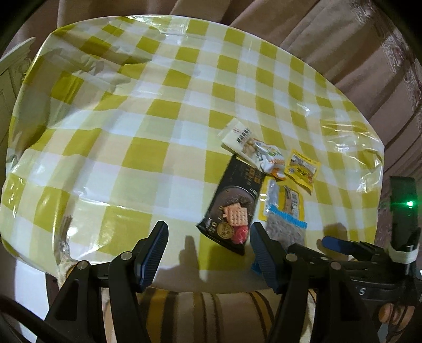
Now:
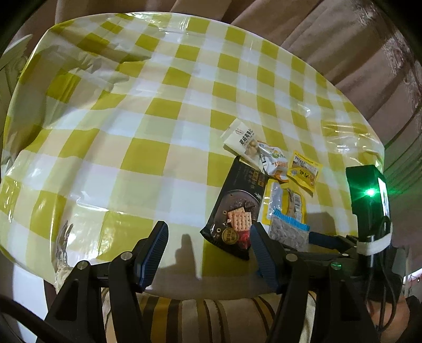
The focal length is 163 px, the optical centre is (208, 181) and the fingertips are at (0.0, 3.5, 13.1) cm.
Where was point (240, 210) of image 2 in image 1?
[236, 205]
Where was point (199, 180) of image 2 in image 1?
[196, 177]
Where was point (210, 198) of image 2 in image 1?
[206, 194]
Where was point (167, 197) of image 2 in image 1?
[165, 193]
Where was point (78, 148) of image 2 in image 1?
[81, 146]
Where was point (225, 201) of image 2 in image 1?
[221, 197]
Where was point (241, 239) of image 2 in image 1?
[236, 233]
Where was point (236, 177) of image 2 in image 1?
[233, 174]
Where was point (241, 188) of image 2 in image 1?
[237, 185]
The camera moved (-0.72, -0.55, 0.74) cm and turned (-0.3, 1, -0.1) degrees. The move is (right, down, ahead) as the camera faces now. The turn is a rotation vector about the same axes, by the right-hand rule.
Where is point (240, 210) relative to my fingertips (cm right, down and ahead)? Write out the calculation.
Same point in image 1: (236, 205)
Lens distortion: small
Without the rotation = (236, 205) rotated by (0.3, -1, 0.1) degrees = (233, 204)
Parallax in x = 233 - 240 = -7 px, too small to triangulate
Depth by eye ~ 18.5 cm
Right of the camera = (x - centre x) * depth / focal length = (240 - 208) * 18.5 / 163 = 3.6 cm
Down from the camera = (y - centre y) * depth / focal length = (210 - 181) * 18.5 / 163 = 3.3 cm
From the fingertips = (right, down, depth) - fingertips = (3.6, 3.3, 18.5) - (0.0, 3.5, 13.1) = (3.6, -0.2, 5.4) cm
Between the fingers? no
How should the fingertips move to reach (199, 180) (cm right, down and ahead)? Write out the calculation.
Same point in image 1: (196, 177)
Lens distortion: small
Without the rotation = (196, 177) rotated by (0.3, -1, 0.1) degrees = (193, 176)
Parallax in x = 193 - 199 = -6 px, too small to triangulate
Depth by eye ~ 20.6 cm
Right of the camera = (x - centre x) * depth / focal length = (199 - 208) * 20.6 / 163 = -1.1 cm
Down from the camera = (y - centre y) * depth / focal length = (180 - 181) * 20.6 / 163 = -0.1 cm
From the fingertips = (right, down, depth) - fingertips = (-1.1, -0.1, 20.6) - (0.0, 3.5, 13.1) = (-1.1, -3.6, 7.5) cm
Between the fingers? no
